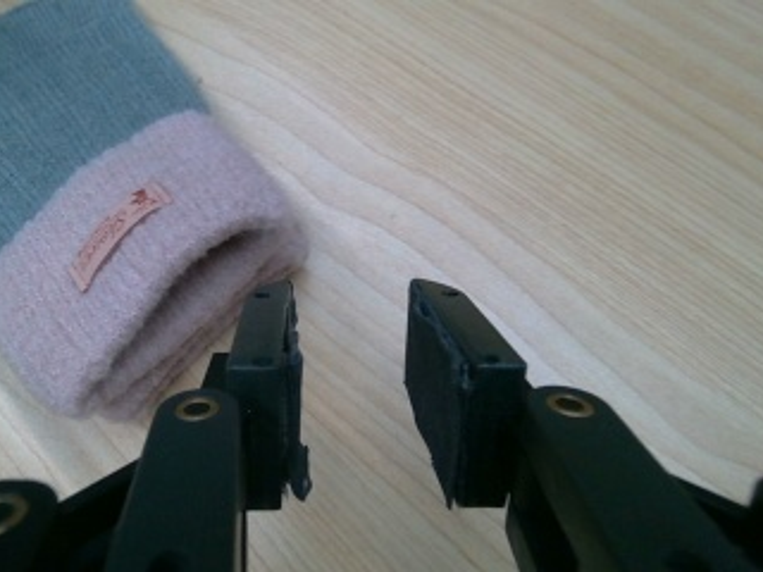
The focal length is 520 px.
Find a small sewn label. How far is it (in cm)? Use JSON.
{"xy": [151, 196], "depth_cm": 13.2}
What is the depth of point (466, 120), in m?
0.19
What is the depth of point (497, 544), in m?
0.14
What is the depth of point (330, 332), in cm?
16.0
